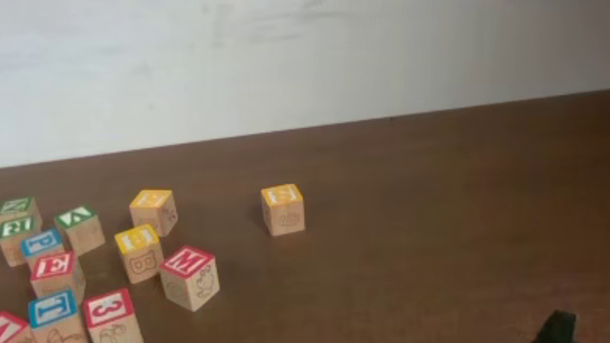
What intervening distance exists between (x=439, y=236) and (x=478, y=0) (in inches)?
12.42

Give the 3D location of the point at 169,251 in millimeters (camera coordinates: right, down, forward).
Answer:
(-116, 69, 419)

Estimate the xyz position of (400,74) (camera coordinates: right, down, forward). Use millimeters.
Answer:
(111, -116, 629)

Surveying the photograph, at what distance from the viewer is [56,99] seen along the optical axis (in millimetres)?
566

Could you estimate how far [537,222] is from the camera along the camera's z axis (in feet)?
1.426

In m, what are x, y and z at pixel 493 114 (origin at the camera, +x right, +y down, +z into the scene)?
(0.221, -0.067, 0.638)

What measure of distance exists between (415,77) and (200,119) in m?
0.264

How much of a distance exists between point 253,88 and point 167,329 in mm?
340

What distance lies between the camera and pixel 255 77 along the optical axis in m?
0.598

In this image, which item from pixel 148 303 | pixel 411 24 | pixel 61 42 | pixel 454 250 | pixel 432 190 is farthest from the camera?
pixel 411 24

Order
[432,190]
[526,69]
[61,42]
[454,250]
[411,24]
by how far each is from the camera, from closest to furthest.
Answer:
[454,250] → [432,190] → [61,42] → [411,24] → [526,69]

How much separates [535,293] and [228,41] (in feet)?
1.299

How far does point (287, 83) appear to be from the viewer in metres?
0.608

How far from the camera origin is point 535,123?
60.7cm

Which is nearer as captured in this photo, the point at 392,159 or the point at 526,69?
the point at 392,159

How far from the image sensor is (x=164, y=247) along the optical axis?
427 mm

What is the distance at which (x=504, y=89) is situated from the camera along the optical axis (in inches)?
26.05

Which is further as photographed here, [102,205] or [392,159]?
[392,159]

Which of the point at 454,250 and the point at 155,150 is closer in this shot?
the point at 454,250

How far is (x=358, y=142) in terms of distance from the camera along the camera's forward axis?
590 mm

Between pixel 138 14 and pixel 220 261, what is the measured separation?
30.3cm

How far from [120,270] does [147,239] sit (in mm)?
43

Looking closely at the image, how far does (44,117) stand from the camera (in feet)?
1.883
